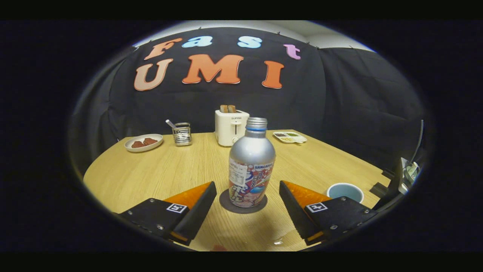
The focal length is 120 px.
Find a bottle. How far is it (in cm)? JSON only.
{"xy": [251, 166], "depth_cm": 15.0}
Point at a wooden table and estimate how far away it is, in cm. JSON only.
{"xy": [151, 170], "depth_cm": 27.6}
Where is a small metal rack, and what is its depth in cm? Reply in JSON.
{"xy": [182, 133], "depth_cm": 45.3}
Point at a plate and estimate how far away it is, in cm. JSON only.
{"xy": [143, 142], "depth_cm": 41.4}
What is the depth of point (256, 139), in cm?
15.5
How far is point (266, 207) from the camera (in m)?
0.199
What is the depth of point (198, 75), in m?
0.581
